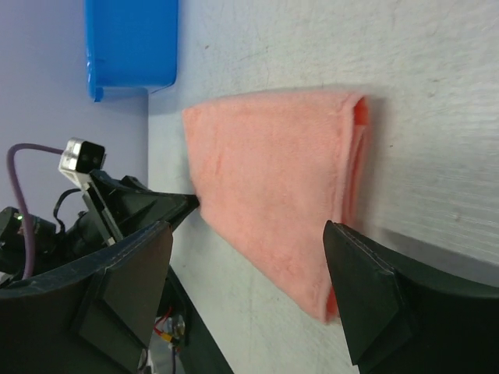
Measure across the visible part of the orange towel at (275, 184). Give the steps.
True size ≈ 13.3 cm
Endpoints: (275, 92), (275, 284)
Apparent size = 284 - 92 = 192 px
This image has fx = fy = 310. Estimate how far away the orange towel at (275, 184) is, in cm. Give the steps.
Depth = focal length × true size / apparent size = 310 × 13.3 / 192 = 21.5 cm
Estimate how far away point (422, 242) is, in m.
0.134
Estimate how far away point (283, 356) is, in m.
0.234
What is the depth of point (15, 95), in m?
0.637
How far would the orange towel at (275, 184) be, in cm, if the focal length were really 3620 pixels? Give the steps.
Depth = focal length × true size / apparent size = 3620 × 13.3 / 192 = 250.8 cm
